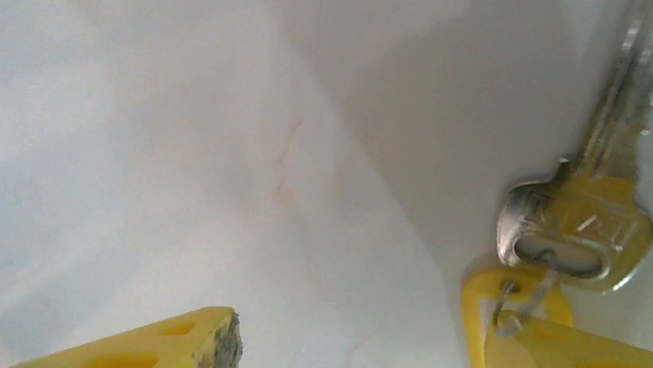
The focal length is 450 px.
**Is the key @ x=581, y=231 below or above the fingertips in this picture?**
above

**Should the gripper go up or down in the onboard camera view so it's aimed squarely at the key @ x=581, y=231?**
up

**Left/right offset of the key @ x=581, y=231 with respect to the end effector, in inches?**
right: 1.5

